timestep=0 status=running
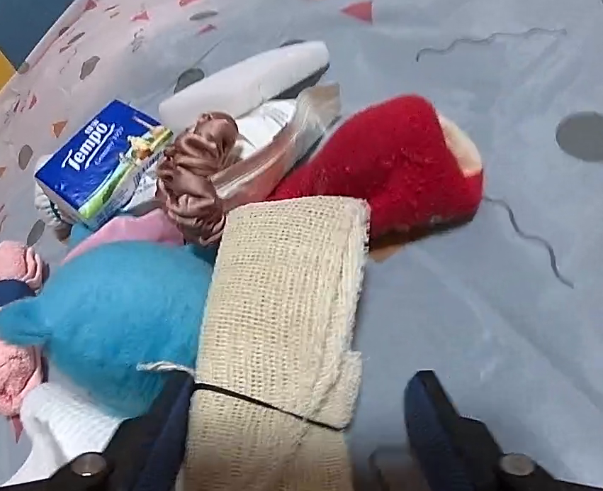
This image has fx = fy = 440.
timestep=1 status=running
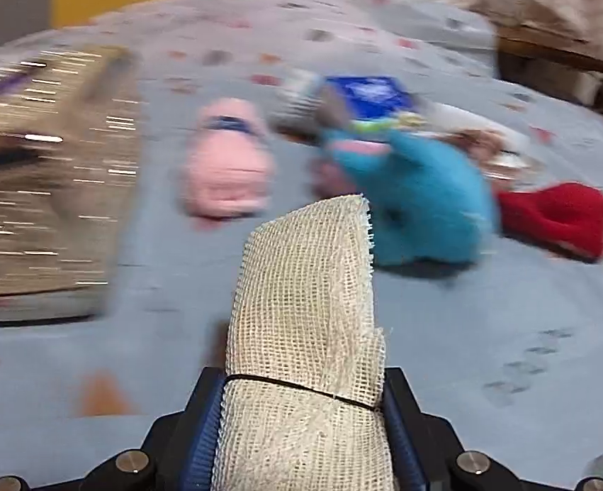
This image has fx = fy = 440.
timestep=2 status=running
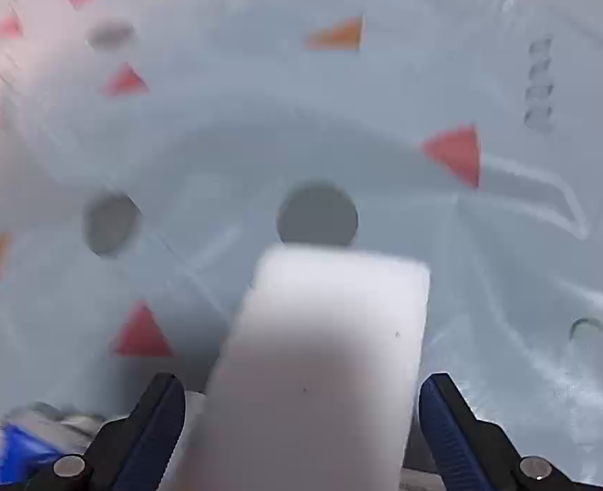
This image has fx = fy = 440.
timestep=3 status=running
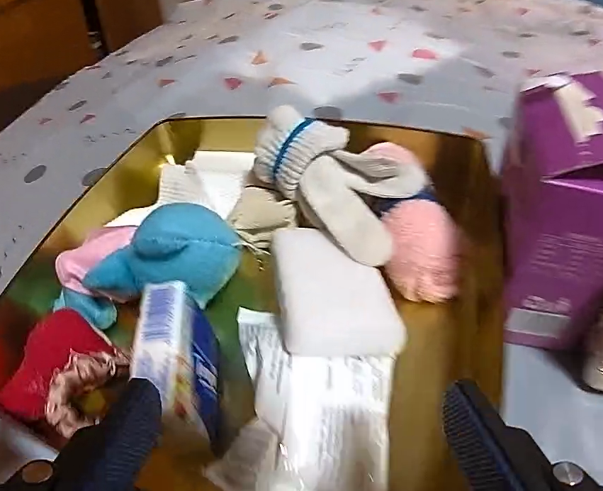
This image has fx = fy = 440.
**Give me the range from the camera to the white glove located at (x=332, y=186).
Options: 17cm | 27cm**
27cm

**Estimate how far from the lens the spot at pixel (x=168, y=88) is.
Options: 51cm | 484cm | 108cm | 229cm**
51cm

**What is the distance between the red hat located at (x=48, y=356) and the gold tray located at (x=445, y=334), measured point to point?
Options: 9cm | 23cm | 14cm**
23cm

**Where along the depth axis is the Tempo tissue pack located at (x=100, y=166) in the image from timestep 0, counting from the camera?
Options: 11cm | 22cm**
22cm

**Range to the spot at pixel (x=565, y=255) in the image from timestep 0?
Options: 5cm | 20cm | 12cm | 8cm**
12cm

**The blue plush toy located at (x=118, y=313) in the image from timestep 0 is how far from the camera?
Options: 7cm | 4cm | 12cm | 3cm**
12cm

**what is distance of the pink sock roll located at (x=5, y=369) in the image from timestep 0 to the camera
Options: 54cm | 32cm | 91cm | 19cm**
19cm

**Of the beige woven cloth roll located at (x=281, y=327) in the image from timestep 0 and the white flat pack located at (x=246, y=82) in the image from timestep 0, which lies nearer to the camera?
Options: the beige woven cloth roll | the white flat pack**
the beige woven cloth roll

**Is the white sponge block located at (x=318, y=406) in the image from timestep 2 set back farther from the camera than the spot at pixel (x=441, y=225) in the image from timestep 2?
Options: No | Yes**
No

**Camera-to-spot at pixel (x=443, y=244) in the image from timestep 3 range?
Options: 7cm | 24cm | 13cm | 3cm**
24cm

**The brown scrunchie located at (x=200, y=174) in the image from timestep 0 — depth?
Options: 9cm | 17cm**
17cm

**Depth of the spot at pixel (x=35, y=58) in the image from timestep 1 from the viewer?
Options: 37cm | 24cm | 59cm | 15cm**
24cm

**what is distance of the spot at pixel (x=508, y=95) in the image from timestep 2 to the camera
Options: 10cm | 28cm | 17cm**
17cm

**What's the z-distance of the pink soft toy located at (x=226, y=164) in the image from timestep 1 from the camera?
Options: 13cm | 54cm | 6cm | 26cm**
26cm

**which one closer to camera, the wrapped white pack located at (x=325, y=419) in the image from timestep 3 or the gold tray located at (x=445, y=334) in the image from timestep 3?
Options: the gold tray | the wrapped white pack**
the wrapped white pack

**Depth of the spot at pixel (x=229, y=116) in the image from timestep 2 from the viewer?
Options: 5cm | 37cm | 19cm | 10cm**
19cm

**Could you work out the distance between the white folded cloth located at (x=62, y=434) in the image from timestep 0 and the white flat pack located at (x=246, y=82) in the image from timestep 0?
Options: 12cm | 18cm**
18cm

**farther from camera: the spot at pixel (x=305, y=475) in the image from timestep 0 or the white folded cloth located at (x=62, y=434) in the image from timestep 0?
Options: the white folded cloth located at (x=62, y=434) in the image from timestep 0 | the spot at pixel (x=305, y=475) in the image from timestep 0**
the white folded cloth located at (x=62, y=434) in the image from timestep 0

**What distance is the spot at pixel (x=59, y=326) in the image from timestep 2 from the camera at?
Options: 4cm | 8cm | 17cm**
17cm

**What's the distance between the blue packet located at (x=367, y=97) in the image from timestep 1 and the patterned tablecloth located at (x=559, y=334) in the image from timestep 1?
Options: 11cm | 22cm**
22cm

